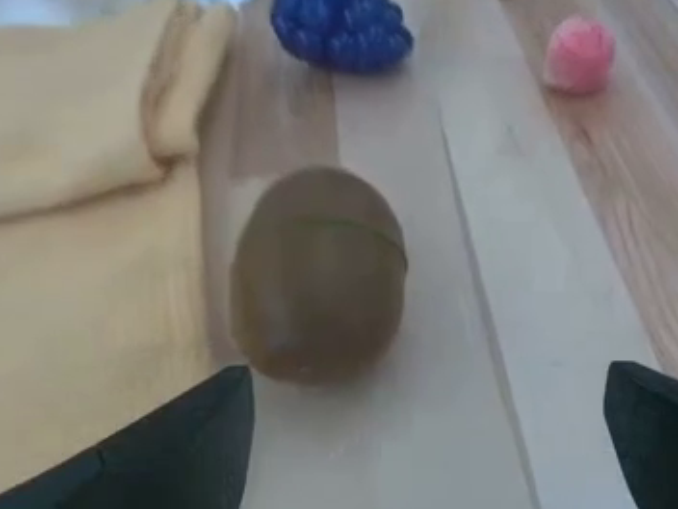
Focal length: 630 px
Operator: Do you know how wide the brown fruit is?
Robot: 49 millimeters
